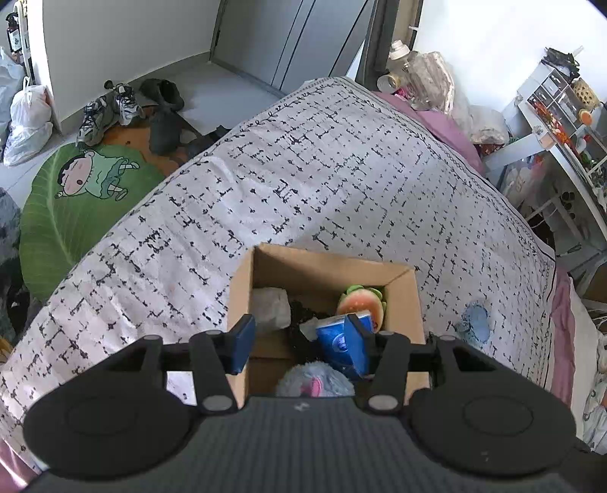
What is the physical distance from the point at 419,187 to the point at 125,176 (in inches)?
35.43

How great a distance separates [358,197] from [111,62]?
120.5 centimetres

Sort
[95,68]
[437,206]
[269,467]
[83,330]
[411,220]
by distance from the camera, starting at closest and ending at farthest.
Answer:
[269,467] < [83,330] < [411,220] < [437,206] < [95,68]

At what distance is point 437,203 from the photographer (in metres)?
0.48

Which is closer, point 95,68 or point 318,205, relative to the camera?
point 318,205

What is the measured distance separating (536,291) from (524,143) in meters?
0.40

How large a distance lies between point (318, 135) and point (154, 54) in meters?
1.16

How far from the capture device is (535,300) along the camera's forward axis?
1.517 feet

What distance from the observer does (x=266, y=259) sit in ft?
0.78

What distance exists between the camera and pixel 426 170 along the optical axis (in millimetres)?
511

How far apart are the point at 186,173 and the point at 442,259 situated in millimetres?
396

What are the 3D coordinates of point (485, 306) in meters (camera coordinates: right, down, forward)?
(0.301, 0.088, 0.383)

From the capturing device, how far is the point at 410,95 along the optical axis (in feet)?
2.42

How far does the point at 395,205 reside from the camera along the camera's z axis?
438 mm

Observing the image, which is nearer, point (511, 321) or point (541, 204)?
point (511, 321)

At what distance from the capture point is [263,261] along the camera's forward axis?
0.793 feet

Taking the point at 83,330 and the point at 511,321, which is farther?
the point at 511,321

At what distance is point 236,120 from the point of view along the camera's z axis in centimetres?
112.3

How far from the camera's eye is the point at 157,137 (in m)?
0.89

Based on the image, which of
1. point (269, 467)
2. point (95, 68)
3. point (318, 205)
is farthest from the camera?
point (95, 68)

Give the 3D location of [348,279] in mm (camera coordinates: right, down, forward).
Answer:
(48, 26, 277)

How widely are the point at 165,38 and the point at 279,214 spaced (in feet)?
4.21

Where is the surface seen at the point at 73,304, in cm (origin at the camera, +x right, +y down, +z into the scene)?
(-23.2, 5.3, 21.6)
